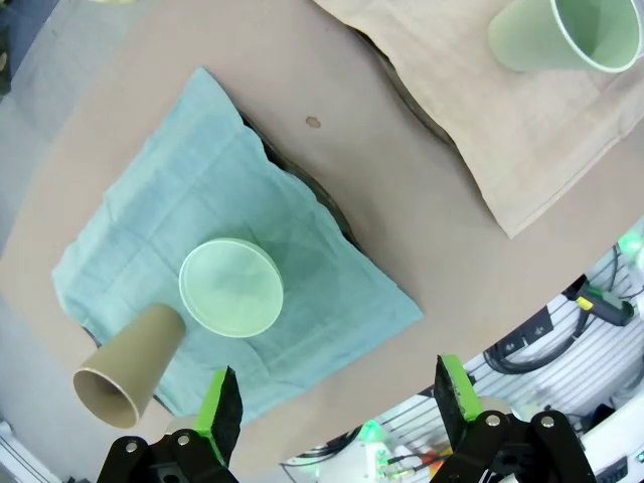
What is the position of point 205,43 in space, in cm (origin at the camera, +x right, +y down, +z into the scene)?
(-12.4, -21.9, 33.7)

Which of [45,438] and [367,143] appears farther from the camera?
[45,438]

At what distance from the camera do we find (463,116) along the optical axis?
0.332m

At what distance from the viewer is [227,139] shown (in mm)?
353

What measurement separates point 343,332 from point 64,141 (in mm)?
437

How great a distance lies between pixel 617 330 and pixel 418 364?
1.678 feet

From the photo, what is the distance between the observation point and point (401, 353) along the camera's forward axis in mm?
450

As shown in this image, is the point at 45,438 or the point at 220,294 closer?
the point at 220,294

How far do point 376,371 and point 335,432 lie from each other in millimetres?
137

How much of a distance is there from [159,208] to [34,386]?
8.131 feet

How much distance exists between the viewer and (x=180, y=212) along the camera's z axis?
396 millimetres

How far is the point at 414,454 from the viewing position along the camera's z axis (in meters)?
0.694

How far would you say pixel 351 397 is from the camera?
19.00 inches

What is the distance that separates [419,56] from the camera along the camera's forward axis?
1.042 ft

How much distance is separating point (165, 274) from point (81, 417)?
2.234 metres

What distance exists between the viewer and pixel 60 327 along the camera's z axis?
493 millimetres

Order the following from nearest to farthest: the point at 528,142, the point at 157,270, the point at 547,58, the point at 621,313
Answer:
the point at 547,58, the point at 528,142, the point at 157,270, the point at 621,313

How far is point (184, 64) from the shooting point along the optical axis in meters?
0.346

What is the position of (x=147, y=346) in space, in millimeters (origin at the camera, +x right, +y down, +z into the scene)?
(-194, 110, 366)

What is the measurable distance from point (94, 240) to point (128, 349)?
0.159 m

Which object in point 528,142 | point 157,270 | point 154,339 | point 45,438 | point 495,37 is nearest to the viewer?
point 495,37

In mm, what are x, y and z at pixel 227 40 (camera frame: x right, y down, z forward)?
(-99, -219, 335)

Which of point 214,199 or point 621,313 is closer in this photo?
point 214,199
